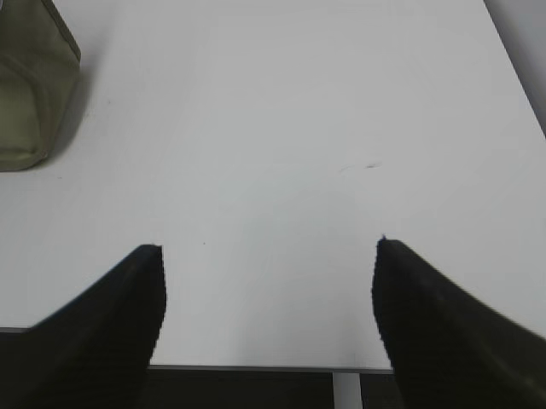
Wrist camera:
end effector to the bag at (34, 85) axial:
26.8 centimetres
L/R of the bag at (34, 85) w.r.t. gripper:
left
